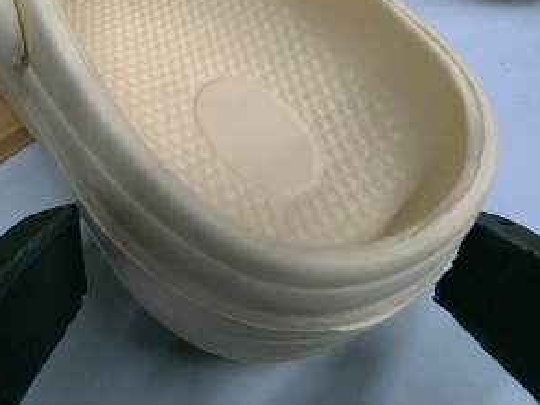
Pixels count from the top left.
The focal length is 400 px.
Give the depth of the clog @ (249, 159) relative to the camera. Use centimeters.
10.6 centimeters

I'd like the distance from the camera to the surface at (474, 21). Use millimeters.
204 millimeters

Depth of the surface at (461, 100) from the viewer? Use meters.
0.095 meters

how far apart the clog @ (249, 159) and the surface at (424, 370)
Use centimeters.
7.7 centimeters

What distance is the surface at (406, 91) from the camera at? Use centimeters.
10.8 centimeters

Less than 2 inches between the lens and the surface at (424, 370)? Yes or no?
no

